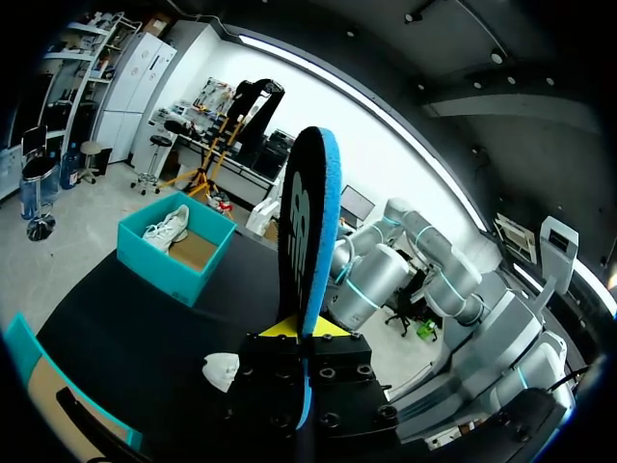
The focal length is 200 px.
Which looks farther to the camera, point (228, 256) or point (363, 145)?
point (363, 145)

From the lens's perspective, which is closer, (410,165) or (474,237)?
(410,165)

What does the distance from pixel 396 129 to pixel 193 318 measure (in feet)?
10.968

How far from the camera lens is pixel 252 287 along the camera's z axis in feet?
2.428

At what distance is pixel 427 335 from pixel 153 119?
574.7 centimetres

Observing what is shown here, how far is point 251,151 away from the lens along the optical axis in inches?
82.09

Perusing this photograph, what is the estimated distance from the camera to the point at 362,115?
9.044ft

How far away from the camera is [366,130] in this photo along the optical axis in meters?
2.857

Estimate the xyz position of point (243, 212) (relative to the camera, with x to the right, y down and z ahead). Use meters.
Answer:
(-1.010, -0.380, 3.129)

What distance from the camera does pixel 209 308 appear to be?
0.542 m

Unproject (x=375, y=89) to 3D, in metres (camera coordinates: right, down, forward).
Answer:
(0.993, -2.129, 2.260)

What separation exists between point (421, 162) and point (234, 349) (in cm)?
383.3

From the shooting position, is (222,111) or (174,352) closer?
(174,352)

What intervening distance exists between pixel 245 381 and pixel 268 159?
2.785 metres

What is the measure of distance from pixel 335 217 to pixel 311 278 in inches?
1.08

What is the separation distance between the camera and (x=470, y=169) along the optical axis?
8.858ft

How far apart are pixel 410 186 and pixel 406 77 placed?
75.85 inches

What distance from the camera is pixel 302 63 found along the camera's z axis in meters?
2.107

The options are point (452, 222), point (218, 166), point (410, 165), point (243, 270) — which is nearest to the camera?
point (243, 270)

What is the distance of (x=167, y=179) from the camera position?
2489 millimetres

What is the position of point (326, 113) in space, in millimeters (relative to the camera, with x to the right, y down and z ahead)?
(301, -1897, 2724)

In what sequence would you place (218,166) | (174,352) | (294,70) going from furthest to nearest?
(294,70) → (218,166) → (174,352)

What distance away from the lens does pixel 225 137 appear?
2.355 meters
